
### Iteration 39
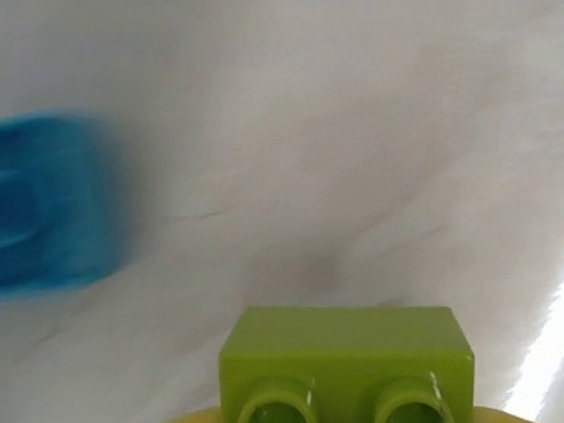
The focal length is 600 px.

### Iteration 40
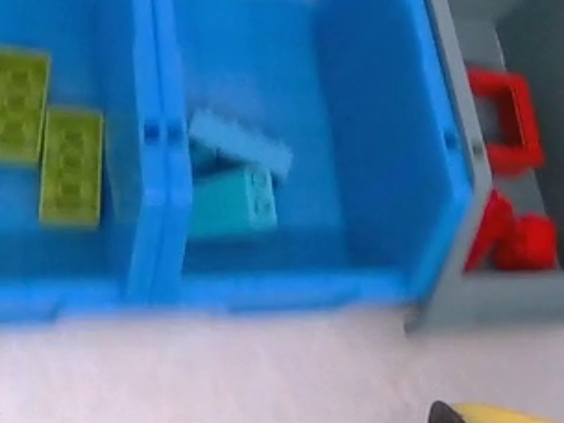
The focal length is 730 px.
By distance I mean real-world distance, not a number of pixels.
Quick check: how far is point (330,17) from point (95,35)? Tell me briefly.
Roughly 155 millimeters in a straight line.

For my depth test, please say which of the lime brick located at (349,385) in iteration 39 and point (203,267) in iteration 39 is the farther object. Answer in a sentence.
Point (203,267) in iteration 39 is farther.

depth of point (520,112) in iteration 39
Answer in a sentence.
I'd estimate 116 millimeters.

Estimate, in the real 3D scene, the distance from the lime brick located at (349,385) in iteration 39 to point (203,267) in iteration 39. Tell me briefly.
Close to 60 millimeters.

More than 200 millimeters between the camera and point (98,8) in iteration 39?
No

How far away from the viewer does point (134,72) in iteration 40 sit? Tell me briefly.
Around 322 millimeters.

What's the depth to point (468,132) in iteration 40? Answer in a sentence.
I'd estimate 371 millimeters.

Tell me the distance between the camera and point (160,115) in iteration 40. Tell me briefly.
318 millimeters.

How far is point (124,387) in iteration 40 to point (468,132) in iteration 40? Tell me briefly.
Somewhere around 220 millimeters.

